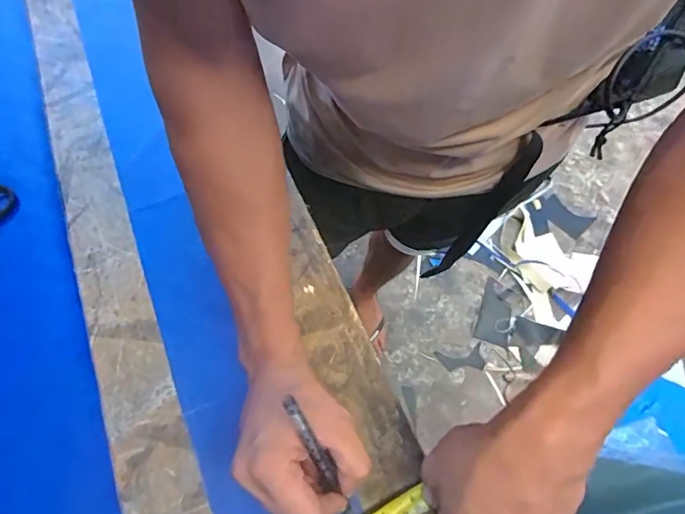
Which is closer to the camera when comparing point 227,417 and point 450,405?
point 227,417

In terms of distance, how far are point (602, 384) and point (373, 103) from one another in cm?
23.2

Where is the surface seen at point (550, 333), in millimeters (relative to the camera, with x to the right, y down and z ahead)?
(571, 208, 1315)

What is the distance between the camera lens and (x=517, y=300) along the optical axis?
133.8cm

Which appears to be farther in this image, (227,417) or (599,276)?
(227,417)

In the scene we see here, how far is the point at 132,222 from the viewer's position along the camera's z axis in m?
0.460

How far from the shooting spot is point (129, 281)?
0.437 meters

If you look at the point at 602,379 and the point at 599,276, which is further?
the point at 599,276

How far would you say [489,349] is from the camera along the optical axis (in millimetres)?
1281

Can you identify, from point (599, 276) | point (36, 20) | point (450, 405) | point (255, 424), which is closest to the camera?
point (599, 276)

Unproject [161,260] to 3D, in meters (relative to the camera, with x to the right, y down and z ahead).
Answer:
(-0.183, 0.004, 0.445)

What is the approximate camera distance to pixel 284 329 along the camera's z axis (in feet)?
1.153

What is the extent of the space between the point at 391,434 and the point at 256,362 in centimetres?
12.9

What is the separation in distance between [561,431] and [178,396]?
11.66 inches

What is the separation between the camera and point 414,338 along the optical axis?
1300 mm

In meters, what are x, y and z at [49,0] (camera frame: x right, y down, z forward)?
(-0.406, -0.356, 0.586)

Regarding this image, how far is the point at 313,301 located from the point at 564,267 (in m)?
1.163

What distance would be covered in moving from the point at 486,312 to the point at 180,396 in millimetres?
1072

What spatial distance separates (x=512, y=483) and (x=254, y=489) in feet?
0.527

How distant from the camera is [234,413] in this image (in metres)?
0.395

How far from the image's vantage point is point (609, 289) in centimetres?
27.0

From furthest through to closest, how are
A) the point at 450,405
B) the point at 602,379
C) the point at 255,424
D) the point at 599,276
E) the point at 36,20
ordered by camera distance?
the point at 450,405
the point at 36,20
the point at 255,424
the point at 599,276
the point at 602,379

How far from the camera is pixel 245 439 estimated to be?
321 mm
